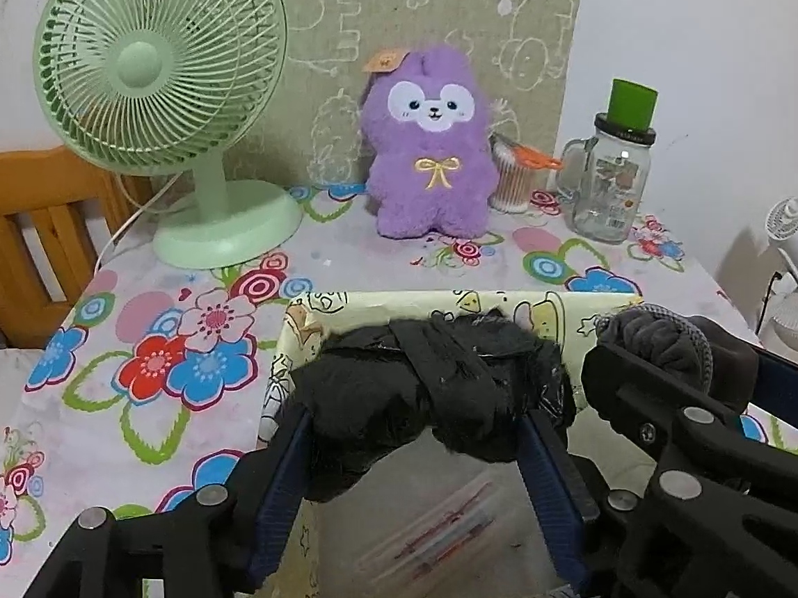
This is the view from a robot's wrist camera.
1. Tell me if the purple plush at (427, 117) is wider than 200 mm. (yes/no)
No.
2. Which of the green fan at (160, 41) and the purple plush at (427, 117) is at the greater distance from the camera? Use a full sentence.
Of the pair the green fan at (160, 41) and the purple plush at (427, 117), the one farther out is the purple plush.
3. What's the z-distance of the floral cloth at (140, 405) from the camera? A rough figure will do. Use a full sentence.
From the viewpoint of this photo, the floral cloth at (140, 405) is 258 mm away.
